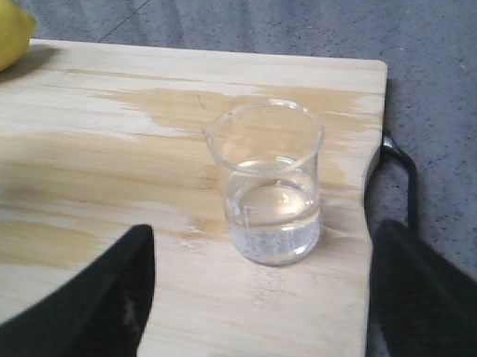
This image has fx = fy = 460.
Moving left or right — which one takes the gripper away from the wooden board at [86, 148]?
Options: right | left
right
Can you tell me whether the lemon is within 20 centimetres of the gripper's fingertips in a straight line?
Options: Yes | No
No
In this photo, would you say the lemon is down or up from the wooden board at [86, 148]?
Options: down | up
up
